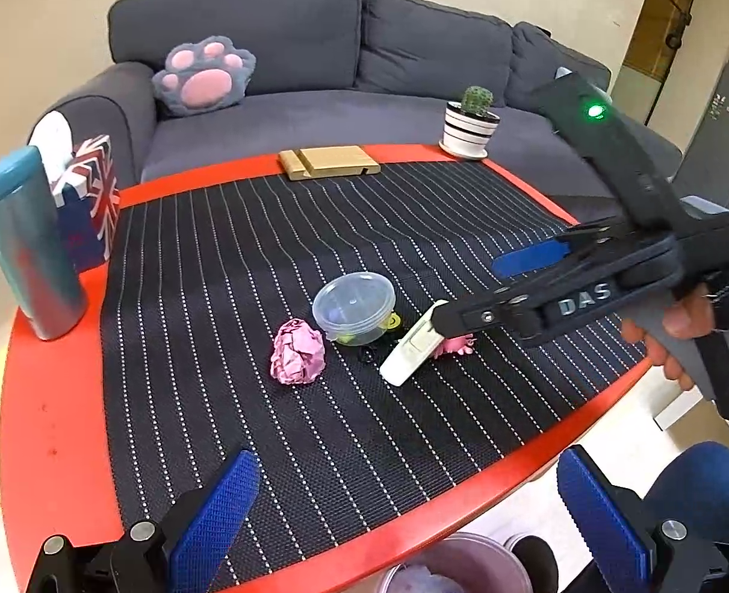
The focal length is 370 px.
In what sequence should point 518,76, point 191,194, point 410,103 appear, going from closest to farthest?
1. point 191,194
2. point 410,103
3. point 518,76

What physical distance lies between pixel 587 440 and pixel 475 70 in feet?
4.31

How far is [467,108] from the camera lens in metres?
0.56

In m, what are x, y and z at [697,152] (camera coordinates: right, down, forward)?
(2.837, -1.457, 2.102)

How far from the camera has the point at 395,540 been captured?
0.557 ft

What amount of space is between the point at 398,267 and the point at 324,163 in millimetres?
225

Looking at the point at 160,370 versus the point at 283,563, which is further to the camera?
the point at 160,370

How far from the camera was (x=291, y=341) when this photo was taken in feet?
0.74

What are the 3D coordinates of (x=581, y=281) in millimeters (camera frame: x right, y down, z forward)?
(81, -8, 124)

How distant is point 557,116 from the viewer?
0.415 feet

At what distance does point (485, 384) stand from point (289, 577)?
7.41 inches

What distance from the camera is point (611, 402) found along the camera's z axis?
253mm

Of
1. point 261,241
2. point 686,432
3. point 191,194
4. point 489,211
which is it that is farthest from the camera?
point 686,432

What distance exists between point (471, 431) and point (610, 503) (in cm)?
16.7

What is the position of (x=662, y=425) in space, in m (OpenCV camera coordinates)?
(0.849, 0.341, 0.758)

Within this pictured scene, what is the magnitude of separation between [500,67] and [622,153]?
1467mm

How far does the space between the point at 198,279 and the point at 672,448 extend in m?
1.19

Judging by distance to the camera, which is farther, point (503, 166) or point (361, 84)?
point (361, 84)

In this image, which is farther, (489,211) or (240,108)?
(240,108)

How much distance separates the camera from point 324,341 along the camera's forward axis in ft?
0.89

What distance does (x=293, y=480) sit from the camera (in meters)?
0.19

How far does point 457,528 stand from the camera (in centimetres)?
18.8

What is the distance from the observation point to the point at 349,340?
0.837ft
